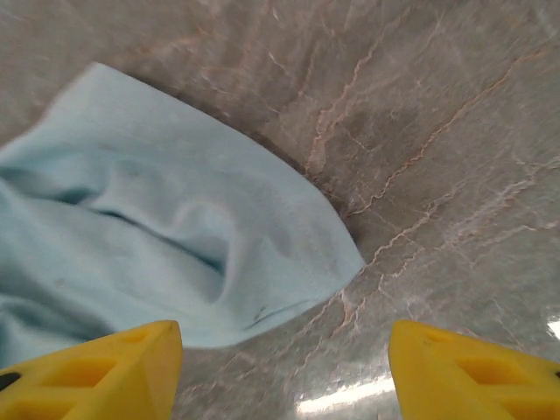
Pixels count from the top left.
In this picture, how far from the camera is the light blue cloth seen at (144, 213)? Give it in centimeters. 13.5 centimeters
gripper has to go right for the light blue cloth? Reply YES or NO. NO
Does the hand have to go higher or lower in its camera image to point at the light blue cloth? up
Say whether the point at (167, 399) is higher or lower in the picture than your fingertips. lower
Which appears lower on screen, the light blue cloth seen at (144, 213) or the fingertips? the fingertips
